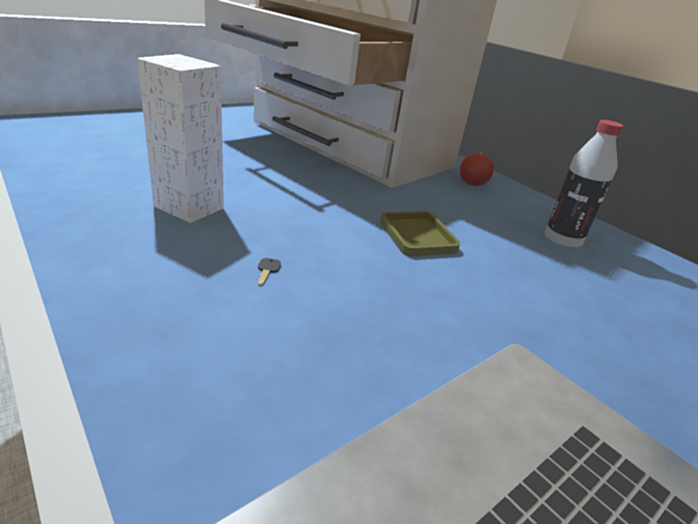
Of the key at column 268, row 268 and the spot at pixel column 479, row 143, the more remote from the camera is the spot at pixel column 479, row 143.
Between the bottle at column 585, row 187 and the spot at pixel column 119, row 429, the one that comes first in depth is the spot at pixel column 119, row 429.
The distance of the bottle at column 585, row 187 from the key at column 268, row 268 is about 46.5 centimetres.
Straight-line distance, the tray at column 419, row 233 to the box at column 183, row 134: 34.8 centimetres.
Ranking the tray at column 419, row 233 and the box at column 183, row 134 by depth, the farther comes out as the tray.
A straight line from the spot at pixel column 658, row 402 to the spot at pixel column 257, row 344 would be 39.6 centimetres long.
